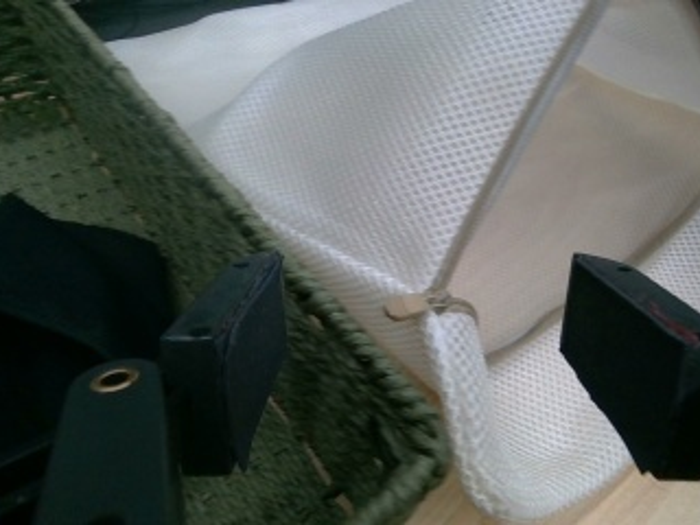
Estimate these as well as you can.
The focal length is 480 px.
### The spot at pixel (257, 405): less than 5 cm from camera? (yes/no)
No

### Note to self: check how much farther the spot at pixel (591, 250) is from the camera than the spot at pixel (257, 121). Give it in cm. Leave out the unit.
4.8

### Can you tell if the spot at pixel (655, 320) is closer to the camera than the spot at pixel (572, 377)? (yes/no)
Yes

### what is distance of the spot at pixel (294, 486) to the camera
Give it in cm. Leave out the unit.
20.2

